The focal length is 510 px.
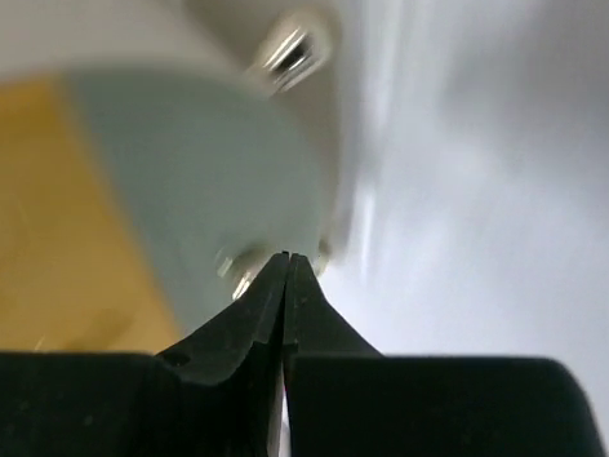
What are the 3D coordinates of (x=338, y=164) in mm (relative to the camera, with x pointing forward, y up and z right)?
(219, 28, 15)

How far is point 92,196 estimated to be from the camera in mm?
142

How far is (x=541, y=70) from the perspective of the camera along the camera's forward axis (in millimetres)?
112

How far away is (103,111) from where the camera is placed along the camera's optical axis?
13.0 centimetres

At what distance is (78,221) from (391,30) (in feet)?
0.35

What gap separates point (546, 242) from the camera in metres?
0.14

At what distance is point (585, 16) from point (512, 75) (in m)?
0.02

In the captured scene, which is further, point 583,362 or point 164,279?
point 164,279

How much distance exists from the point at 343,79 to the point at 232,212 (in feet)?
0.21

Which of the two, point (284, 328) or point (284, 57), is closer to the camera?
point (284, 328)

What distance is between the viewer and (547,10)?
0.340 feet

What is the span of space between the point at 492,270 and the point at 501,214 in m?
0.03

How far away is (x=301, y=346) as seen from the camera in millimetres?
82

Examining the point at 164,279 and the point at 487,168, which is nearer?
the point at 487,168

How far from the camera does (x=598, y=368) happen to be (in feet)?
0.49

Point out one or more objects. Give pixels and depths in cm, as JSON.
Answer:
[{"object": "small shiny knob", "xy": [234, 266], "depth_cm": 20.0}]

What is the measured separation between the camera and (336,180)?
0.743 ft

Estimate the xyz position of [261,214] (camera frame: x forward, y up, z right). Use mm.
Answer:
(192, 5, -16)
